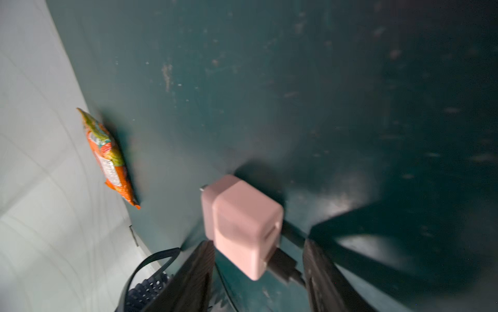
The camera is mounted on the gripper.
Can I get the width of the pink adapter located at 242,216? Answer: 51 mm
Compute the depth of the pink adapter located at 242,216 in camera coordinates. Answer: 90 mm
